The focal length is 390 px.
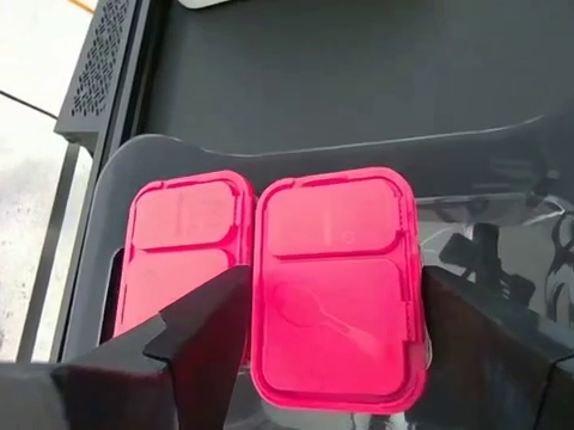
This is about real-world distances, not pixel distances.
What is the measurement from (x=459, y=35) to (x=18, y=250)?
1769 mm

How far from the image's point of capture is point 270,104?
234 mm

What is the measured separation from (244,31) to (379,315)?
22.4 centimetres

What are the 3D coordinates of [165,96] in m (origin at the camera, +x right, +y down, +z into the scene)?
(-0.082, -0.081, 0.268)

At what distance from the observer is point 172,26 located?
28.4 centimetres

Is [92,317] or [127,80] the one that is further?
[127,80]

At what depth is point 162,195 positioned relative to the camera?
0.427 feet

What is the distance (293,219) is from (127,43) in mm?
231

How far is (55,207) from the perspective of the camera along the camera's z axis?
152.6 centimetres

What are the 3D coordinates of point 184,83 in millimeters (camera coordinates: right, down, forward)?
(-69, -89, 265)

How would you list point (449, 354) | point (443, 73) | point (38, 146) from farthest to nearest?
point (38, 146), point (443, 73), point (449, 354)

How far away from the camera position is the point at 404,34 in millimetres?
214

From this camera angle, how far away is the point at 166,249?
12.4 centimetres

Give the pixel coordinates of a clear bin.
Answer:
[516, 258]

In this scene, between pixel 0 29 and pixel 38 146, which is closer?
pixel 38 146

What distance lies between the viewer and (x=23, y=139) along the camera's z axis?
1.727 m

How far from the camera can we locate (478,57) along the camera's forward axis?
0.639 ft

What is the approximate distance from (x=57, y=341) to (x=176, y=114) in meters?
0.152
